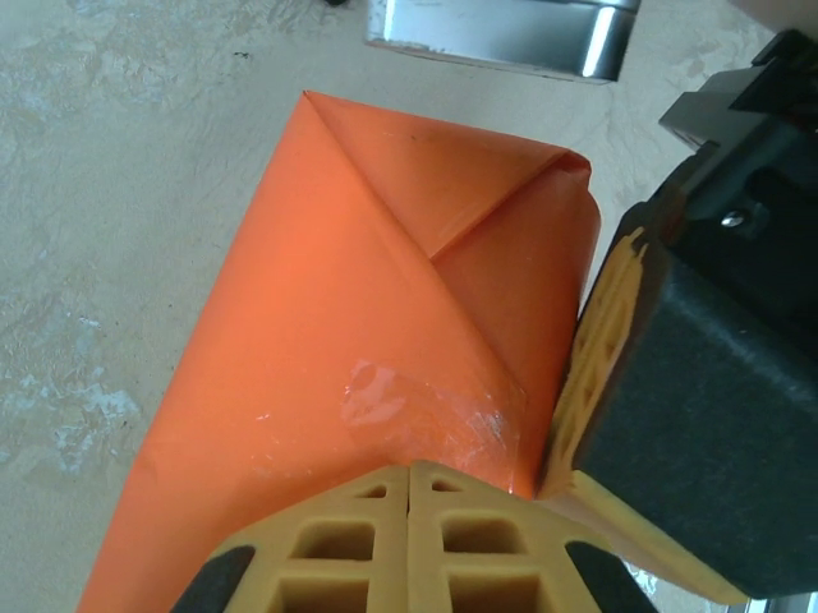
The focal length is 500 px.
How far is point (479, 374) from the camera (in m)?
0.100
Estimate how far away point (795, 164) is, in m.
0.062
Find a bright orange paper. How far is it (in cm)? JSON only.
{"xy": [387, 319], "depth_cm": 10.1}
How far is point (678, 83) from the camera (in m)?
0.331
